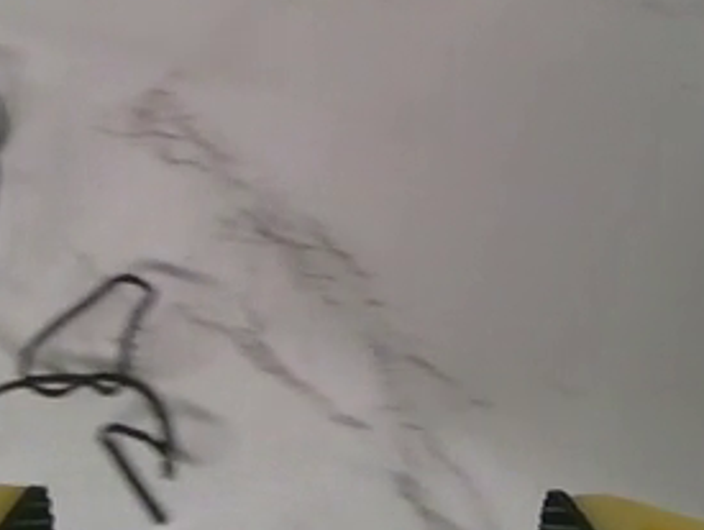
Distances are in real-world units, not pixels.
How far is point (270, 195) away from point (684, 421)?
0.086 metres

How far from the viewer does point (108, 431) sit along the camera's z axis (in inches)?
8.15

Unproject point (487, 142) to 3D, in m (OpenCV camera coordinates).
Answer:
(0.024, -0.023, 0.184)

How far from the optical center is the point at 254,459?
0.193 metres

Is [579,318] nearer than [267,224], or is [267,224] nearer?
[579,318]

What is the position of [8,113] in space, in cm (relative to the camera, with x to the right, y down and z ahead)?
(-8.1, -3.5, 23.1)

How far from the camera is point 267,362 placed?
19.5 cm

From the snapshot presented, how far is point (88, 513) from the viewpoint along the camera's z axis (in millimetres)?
206

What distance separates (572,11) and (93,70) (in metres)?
0.107

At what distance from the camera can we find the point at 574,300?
6.86 inches

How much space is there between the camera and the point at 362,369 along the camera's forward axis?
0.187 m

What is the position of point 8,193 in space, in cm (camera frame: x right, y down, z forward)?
(-7.9, -1.6, 22.8)

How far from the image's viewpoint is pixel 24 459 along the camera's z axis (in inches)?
8.45

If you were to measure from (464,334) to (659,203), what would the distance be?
4.0 centimetres

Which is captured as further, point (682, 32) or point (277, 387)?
point (277, 387)

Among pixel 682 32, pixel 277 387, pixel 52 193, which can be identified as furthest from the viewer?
pixel 52 193

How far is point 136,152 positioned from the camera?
21.5 centimetres

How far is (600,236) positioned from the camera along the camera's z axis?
174 millimetres

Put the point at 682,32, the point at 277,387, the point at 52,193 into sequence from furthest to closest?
the point at 52,193
the point at 277,387
the point at 682,32

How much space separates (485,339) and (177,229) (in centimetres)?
6.8

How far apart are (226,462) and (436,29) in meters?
0.092

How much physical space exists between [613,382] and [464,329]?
0.087 feet
